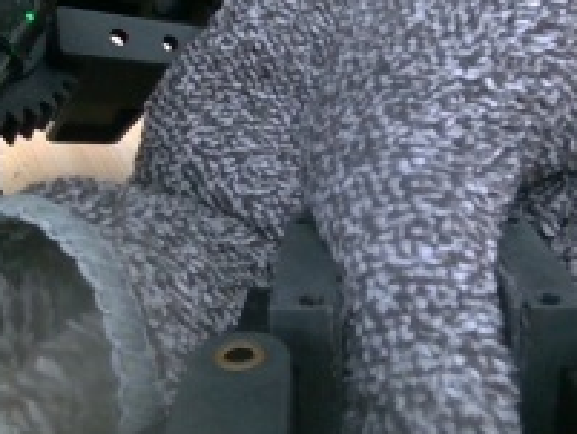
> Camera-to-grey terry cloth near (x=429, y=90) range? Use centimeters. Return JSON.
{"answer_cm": 8.3}
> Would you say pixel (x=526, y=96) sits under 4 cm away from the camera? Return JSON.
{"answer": false}
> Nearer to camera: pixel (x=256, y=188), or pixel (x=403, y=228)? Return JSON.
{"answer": "pixel (x=403, y=228)"}
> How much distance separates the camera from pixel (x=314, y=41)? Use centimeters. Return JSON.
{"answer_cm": 10.4}
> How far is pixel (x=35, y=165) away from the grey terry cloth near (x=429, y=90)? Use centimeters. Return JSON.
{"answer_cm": 14.4}
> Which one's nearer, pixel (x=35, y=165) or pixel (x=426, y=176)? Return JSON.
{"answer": "pixel (x=426, y=176)"}
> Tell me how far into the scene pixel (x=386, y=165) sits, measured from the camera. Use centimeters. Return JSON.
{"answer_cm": 8.0}
